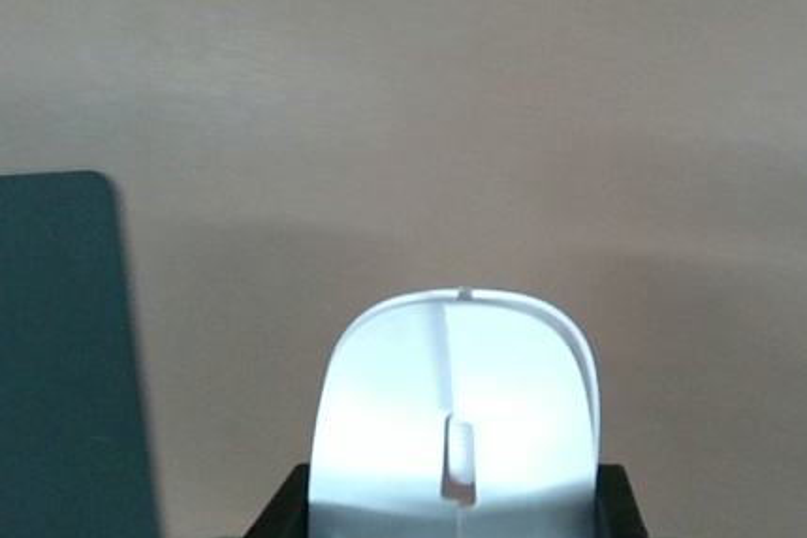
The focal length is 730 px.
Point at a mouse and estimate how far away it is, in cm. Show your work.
Pixel: (456, 433)
Edge pixels: (309, 488), (593, 493)
Size in the image = sqrt((593 - 309)^2 + (493 - 488)^2) = 284 px
True size: about 5.5 cm
Depth = focal length * true size / size in the image = 730 * 5.5 / 284 = 14.1 cm
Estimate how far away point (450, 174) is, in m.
0.268
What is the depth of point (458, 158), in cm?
26.7
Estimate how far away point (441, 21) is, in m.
0.260
